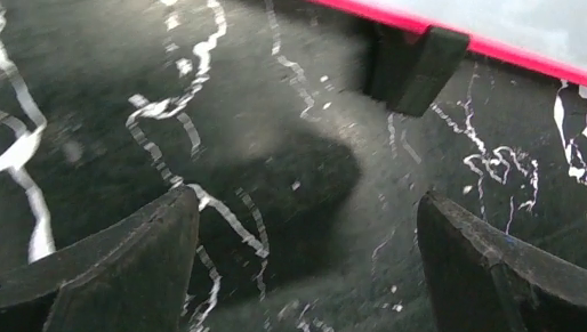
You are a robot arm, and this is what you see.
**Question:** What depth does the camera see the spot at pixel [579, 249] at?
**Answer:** 20.8 centimetres

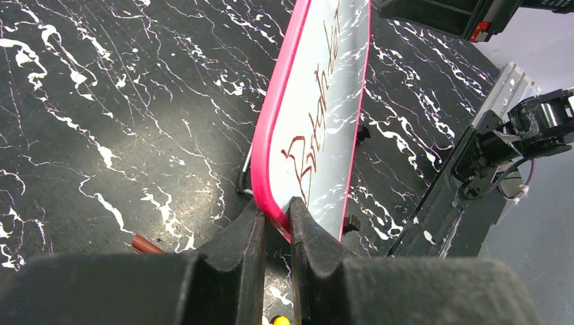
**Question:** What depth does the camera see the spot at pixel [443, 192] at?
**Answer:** 48.0 centimetres

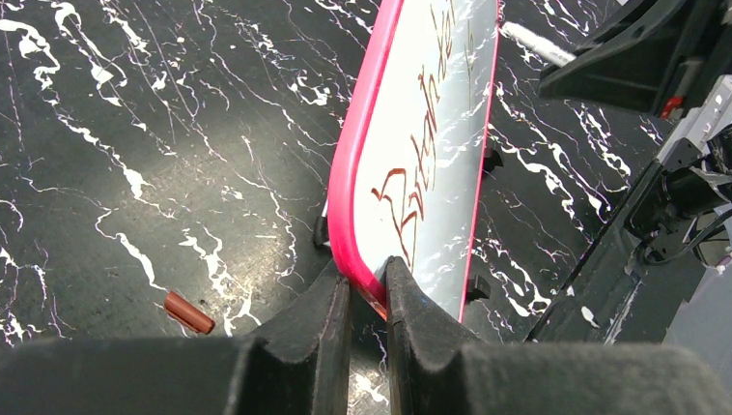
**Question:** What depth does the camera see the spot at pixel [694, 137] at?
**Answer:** 58.6 centimetres

